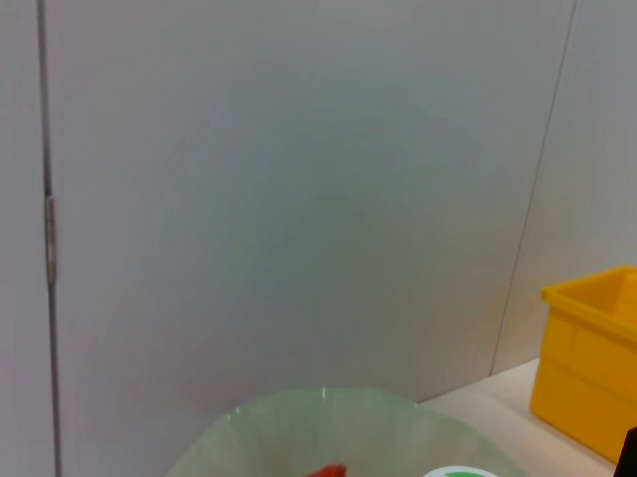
closer: point (136, 221) or the yellow bin at (592, 348)	point (136, 221)
point (165, 215) distance from viewpoint (cm)	32.7
point (111, 31) distance to camera (cm)	28.1
distance camera to point (166, 364) (cm)	36.1
point (435, 66) distance to camera (cm)	40.8
point (329, 288) distance from lens (cm)	41.9
point (57, 18) camera distance (cm)	26.7
